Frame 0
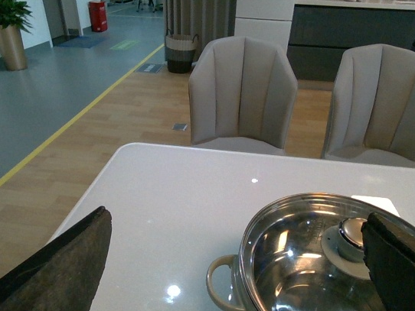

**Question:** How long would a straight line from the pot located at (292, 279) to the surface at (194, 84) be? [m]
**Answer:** approx. 1.04 metres

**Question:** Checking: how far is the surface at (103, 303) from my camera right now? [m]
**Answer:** approx. 0.44 metres

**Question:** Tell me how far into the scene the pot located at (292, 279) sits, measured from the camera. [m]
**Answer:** approx. 0.43 metres

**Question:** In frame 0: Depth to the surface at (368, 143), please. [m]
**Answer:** approx. 1.46 metres

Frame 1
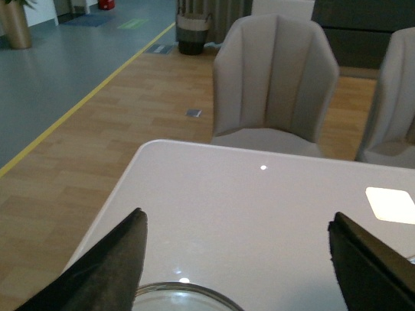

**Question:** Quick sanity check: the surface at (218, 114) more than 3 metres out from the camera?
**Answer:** no

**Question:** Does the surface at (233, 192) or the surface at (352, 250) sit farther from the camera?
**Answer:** the surface at (233, 192)

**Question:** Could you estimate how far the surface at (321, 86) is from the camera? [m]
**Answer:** approx. 1.17 metres

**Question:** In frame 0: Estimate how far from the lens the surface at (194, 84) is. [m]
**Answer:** approx. 1.34 metres

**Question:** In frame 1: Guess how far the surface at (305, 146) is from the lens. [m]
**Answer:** approx. 1.27 metres

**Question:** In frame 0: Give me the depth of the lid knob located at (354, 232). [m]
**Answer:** approx. 0.31 metres

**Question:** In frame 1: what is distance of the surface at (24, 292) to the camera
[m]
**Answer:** approx. 1.22 metres

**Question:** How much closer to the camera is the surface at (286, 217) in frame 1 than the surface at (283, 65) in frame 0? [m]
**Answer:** 0.77 metres

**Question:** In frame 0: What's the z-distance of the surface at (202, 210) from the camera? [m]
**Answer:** approx. 0.64 metres

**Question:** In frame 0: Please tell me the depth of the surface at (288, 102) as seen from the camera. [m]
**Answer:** approx. 1.32 metres

